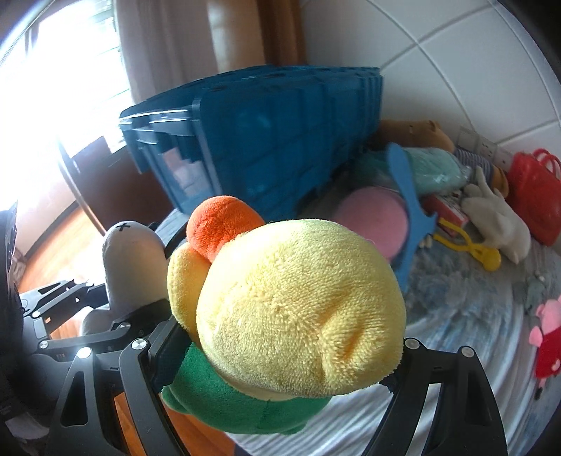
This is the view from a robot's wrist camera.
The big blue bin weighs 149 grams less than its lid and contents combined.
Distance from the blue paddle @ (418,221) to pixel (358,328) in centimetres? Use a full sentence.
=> The real-world distance between pixel (358,328) and the blue paddle @ (418,221) is approximately 34.5 centimetres.
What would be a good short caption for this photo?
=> Gripper grabbing a soft toy
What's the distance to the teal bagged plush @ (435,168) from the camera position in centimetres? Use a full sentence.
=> The teal bagged plush @ (435,168) appears at a camera distance of 30.7 centimetres.
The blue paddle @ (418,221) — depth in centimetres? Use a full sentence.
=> The blue paddle @ (418,221) appears at a camera distance of 31.3 centimetres.
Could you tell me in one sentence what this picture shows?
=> A black gripper holds a plush toy in front of a bed scattered with toys and other items, with a large bin standing on it.
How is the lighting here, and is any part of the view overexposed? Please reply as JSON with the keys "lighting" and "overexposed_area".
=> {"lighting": "bright daylight from a window", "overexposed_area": "the window at the upper left"}
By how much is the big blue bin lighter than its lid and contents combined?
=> 149 grams
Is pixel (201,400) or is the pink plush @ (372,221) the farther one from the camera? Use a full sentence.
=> Of pixel (201,400) and the pink plush @ (372,221), the more remote from the camera is the pink plush @ (372,221).
